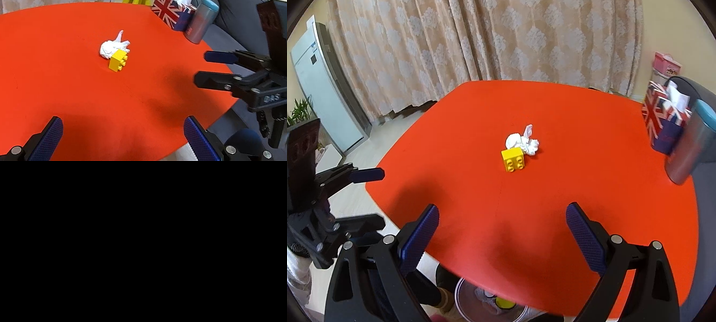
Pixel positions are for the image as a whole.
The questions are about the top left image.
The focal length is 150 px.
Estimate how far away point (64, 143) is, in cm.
17.8
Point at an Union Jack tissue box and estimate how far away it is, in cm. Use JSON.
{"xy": [171, 15], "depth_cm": 47.2}
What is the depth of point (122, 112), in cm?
23.4
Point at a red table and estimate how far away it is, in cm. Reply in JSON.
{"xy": [29, 68], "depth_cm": 24.3}
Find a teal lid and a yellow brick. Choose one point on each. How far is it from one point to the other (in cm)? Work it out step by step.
Teal lid: at (210, 4), depth ≈ 36.0 cm
Yellow brick: at (118, 60), depth ≈ 26.9 cm
Offset across the image ≈ 33.6 cm
Depth offset = 36.0 - 26.9 = 9.1 cm
Total distance = √(offset across the image² + depth offset²) = √(33.6² + 9.1²) = 34.8 cm
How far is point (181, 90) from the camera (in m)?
0.30
